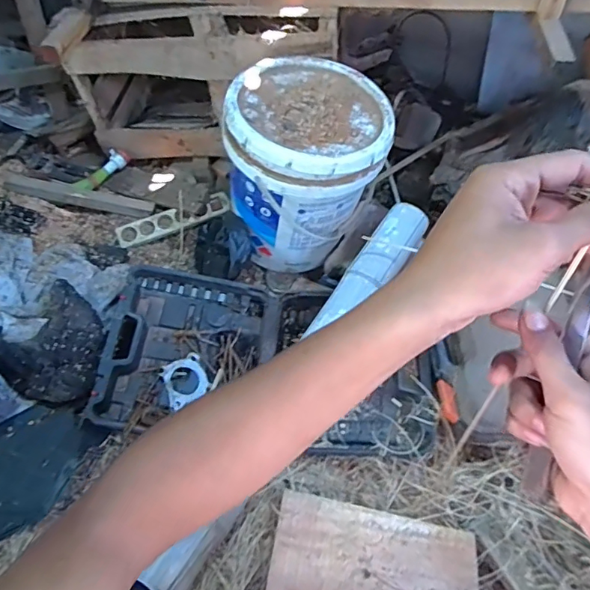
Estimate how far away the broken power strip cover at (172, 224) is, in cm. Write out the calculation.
Edges: (117, 240), (230, 202)
Actual span ≈ 28.1 cm
Apparent span = √((230 - 117)² + (240 - 202)²) = 119 px
Focal length ≈ 490 px
Distance = focal length × actual span / apparent span = 490 × 28.1 / 119 = 115.7 cm
